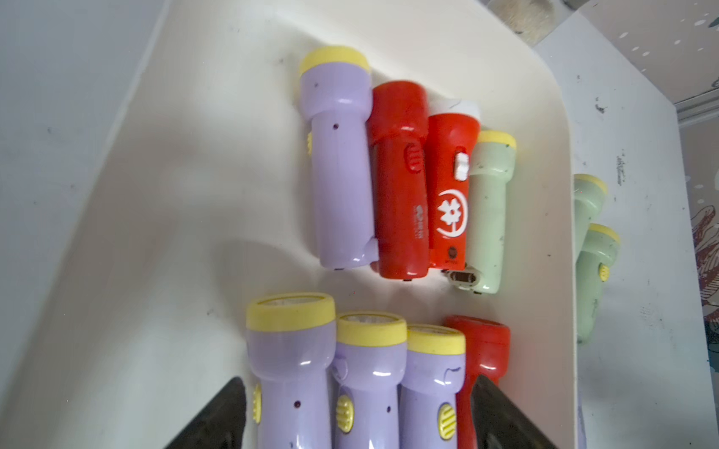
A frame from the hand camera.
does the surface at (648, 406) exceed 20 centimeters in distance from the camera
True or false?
true
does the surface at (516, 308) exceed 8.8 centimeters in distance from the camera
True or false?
true
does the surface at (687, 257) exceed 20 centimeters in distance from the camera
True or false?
true
